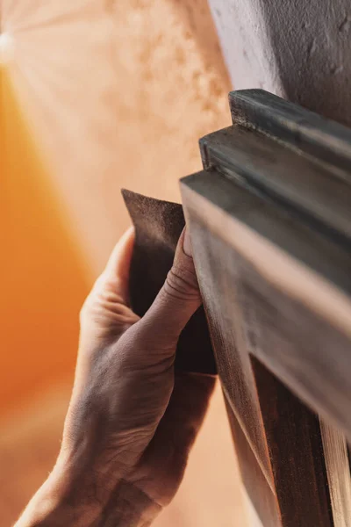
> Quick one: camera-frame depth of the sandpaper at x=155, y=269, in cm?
46.0 cm
